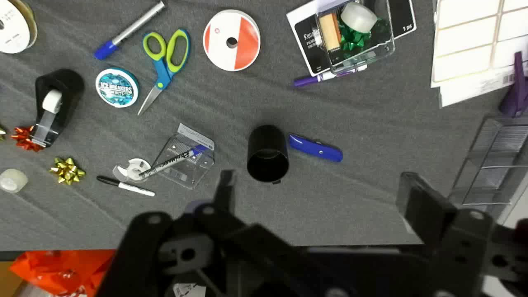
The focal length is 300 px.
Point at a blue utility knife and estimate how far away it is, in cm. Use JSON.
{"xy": [315, 147], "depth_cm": 66.7}
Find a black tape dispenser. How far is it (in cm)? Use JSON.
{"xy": [65, 94], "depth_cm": 54.5}
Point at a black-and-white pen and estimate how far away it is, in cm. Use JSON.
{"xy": [128, 187], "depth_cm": 73.3}
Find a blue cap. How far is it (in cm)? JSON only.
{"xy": [199, 149], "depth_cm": 64.8}
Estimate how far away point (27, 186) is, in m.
0.736
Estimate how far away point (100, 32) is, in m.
0.541
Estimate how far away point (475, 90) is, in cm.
61.0
